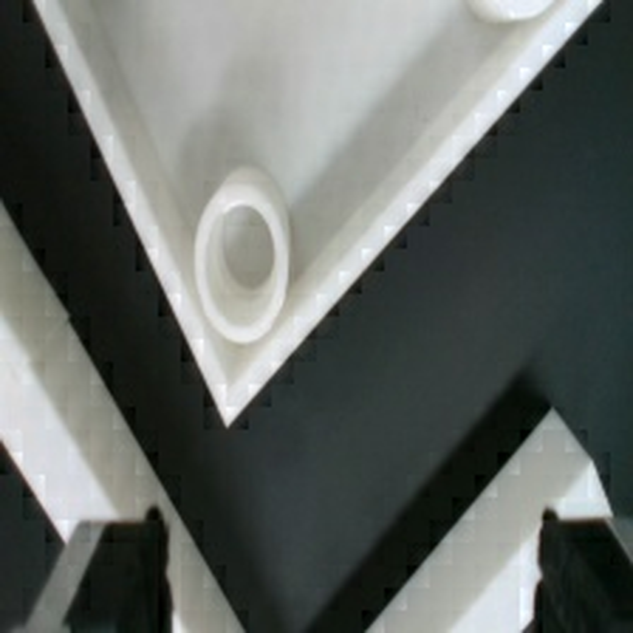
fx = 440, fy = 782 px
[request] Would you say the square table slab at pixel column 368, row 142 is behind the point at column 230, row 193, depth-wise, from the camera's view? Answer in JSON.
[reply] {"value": true}
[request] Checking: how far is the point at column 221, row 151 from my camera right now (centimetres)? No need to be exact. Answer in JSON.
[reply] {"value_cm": 18}
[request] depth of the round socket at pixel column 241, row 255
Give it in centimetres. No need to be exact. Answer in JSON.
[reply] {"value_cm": 18}
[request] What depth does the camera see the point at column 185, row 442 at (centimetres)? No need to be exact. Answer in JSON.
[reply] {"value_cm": 20}
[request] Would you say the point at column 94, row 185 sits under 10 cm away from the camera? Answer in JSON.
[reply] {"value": false}
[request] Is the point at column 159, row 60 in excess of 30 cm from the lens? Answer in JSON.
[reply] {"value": false}
